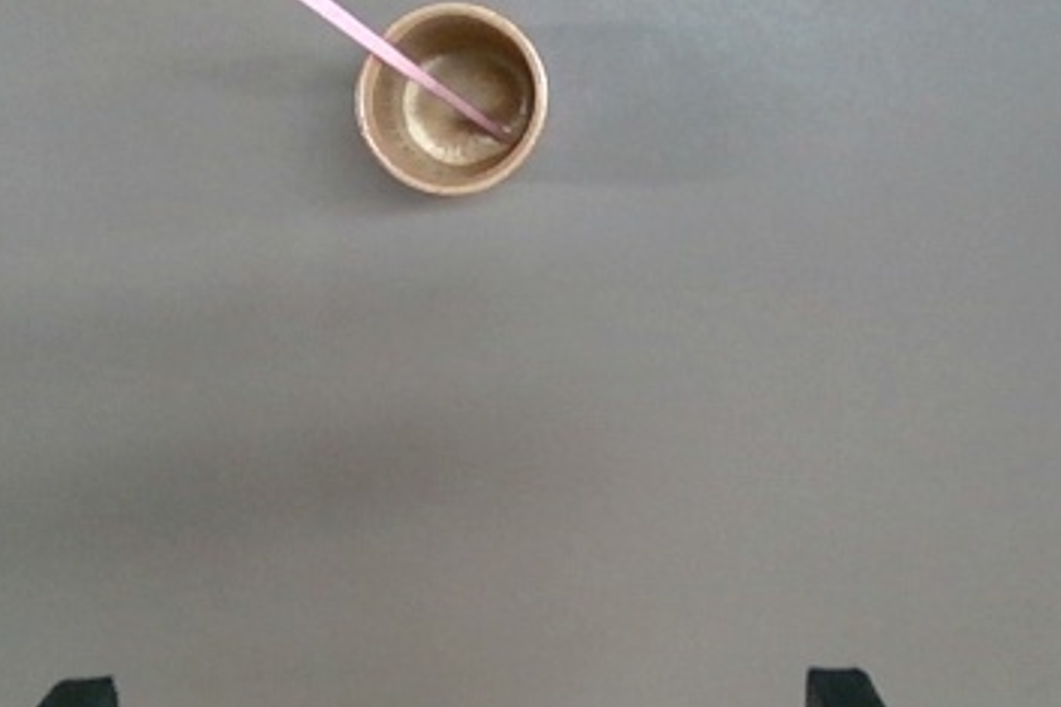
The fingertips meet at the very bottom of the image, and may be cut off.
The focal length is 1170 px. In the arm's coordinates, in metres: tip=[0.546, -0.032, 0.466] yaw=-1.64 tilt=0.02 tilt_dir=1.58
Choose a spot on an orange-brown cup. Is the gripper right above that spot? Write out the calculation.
Orange-brown cup: pixel (464, 46)
Where the gripper would land: (531, 278)
Gap right in the picture: about -0.028 m
Gap up in the picture: about 0.119 m
Picture right, in the arm's axes = (cos(yaw), sin(yaw)) = (cos(-1.64), sin(-1.64)) = (-0.069, -0.998)
Picture up, in the arm's axes = (-sin(yaw), cos(yaw)) = (0.998, -0.069)
Move = gap right * picture right + gap up * picture up = -0.028 * (-0.069, -0.998) + 0.119 * (0.998, -0.069) = (0.121, 0.020) m
Target = tip + move = (0.546, -0.032) + (0.121, 0.020) = (0.667, -0.012) m
Distance to move = sqrt(0.121^2 + 0.020^2) = 0.123 m
Lined up (within 0.02 m)? 0.123 >= 0.02, so no
